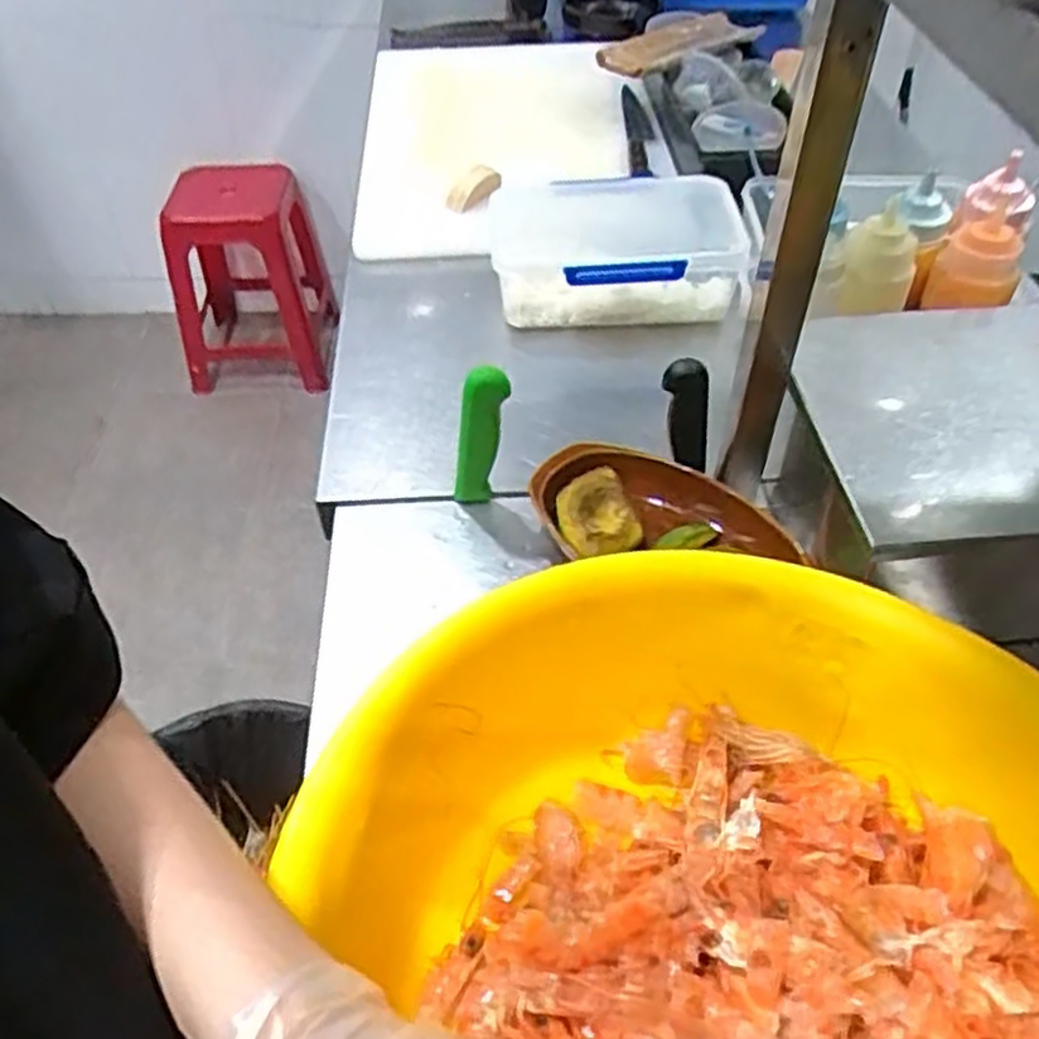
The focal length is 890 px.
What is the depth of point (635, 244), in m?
0.902
